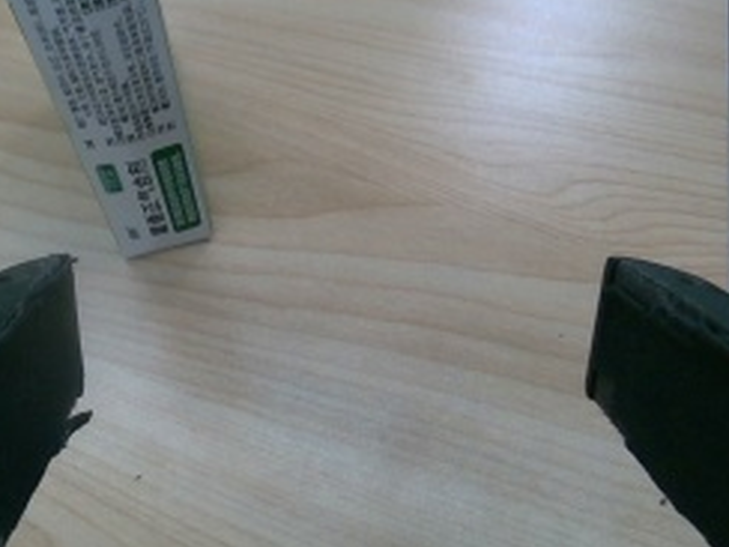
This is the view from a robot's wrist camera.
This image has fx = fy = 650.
The carton seen at (x=100, y=61) is at a depth of 129 mm.
Point (x=261, y=127) appears at a camera distance of 221 mm.
Relative to the camera, point (x=252, y=521) sits at a depth of 154 mm.
In camera coordinates, point (x=64, y=240) has a depth of 189 mm.
The nearer to the camera, of point (x=539, y=46) and point (x=339, y=503), is point (x=339, y=503).
The range from the camera to point (x=581, y=464) is 171 mm.
